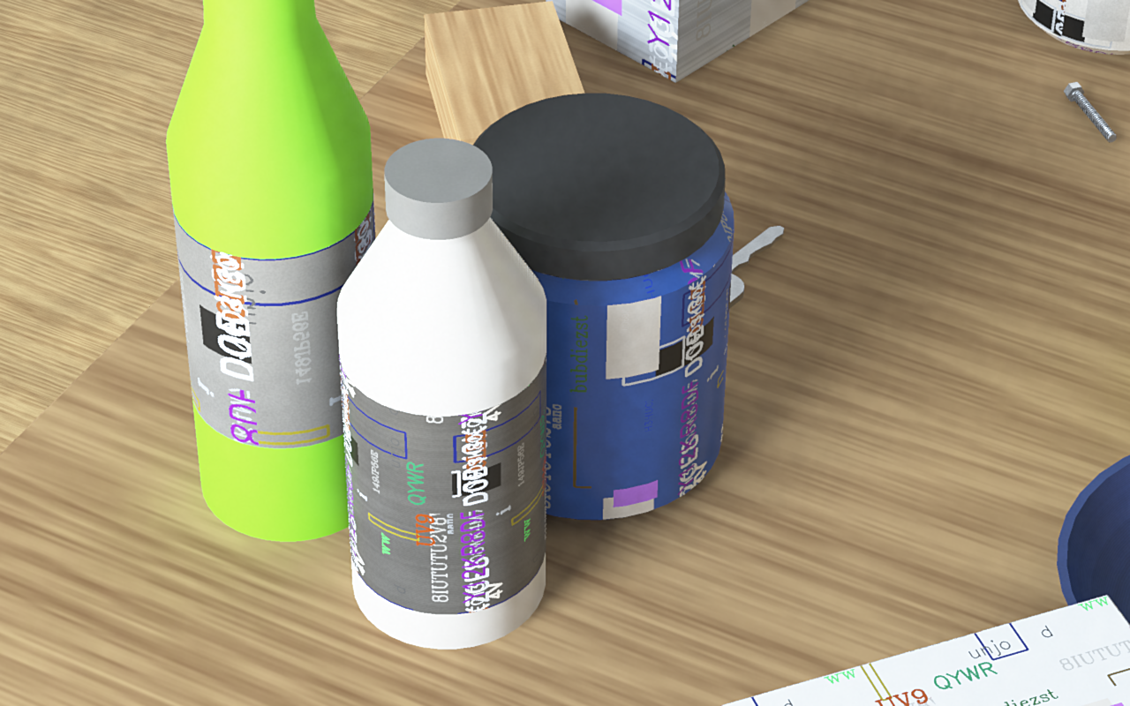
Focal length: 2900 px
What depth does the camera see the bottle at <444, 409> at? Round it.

82 centimeters from the camera.

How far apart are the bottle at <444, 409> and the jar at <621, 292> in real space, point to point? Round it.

It comes to 7 centimeters.

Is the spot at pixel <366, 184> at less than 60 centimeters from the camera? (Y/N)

N.

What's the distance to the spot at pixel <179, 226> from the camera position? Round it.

It's 86 centimeters away.

